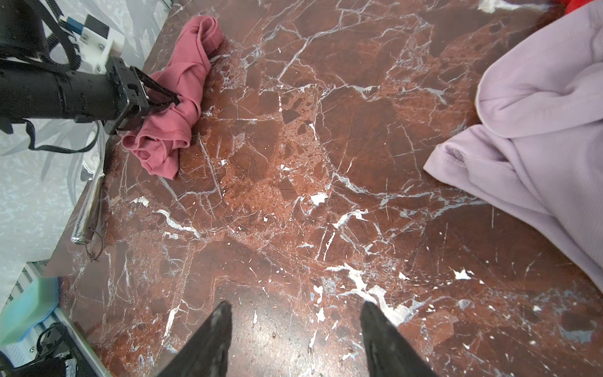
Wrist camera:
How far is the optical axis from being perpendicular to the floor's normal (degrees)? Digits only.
64
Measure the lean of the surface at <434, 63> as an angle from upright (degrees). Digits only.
90
